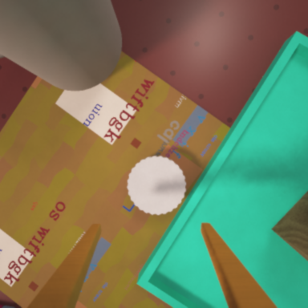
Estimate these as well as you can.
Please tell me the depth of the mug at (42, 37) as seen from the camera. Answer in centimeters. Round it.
Estimated at 9 centimeters.
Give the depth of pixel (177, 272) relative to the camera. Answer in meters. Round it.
0.16 meters.
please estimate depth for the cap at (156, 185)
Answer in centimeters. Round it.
Depth: 14 centimeters.
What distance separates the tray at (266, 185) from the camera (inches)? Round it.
It's about 6 inches away.
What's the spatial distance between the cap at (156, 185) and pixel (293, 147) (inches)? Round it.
Roughly 5 inches.
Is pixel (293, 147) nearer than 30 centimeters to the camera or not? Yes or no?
yes
